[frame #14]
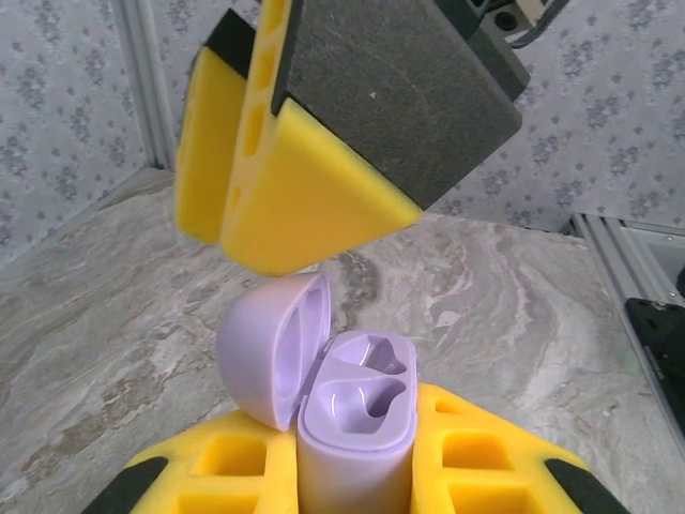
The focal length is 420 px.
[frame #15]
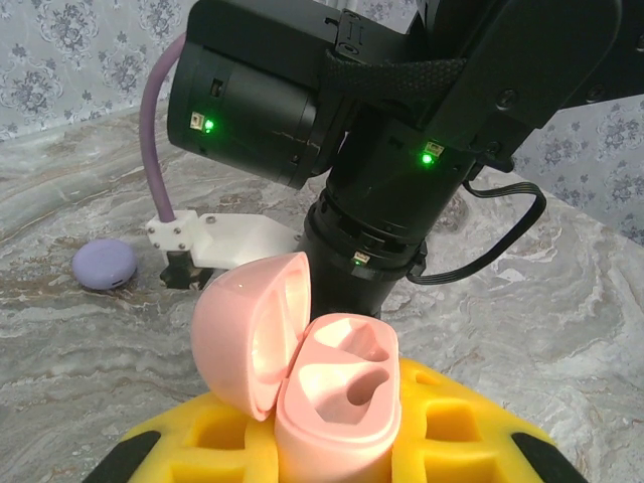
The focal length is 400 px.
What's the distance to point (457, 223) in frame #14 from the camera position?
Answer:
635 millimeters
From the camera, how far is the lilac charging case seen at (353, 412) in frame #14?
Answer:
78 millimeters
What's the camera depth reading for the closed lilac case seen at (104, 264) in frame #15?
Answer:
333 millimeters
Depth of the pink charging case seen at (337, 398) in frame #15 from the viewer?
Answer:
71 millimeters
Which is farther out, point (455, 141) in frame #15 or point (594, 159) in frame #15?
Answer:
point (594, 159) in frame #15
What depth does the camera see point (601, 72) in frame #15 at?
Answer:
128 millimeters
